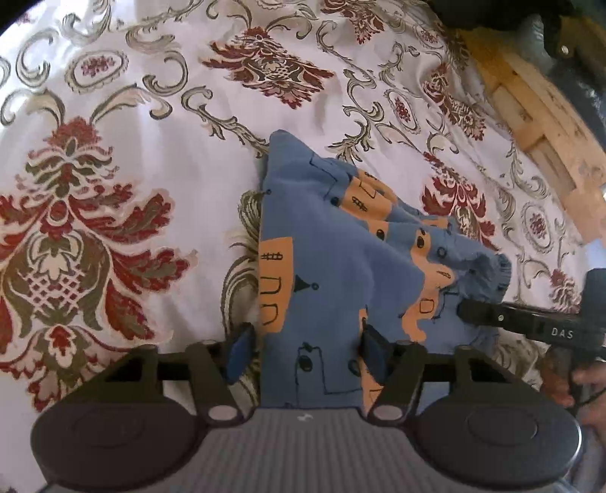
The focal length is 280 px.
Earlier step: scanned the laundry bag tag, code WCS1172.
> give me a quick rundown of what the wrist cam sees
A folded blue garment with orange building-like prints is lying on a pale fabric with red and green ornate patterns. The black gripper is at the bottom of the frame, and a hand is holding another black device at the right. There's some light wood at the upper right.
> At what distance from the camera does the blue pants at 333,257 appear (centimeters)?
around 15.6 cm
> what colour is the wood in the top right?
It's a light yellowish tan.
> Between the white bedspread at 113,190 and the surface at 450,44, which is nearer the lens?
the white bedspread at 113,190
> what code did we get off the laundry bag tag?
WCS1172
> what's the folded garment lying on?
It's lying on a pale patterned fabric with ornate floral designs.
